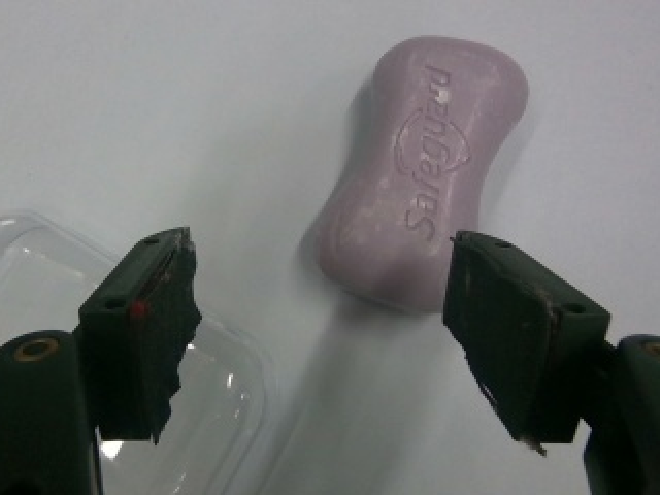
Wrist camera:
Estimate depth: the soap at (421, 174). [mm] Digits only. 132
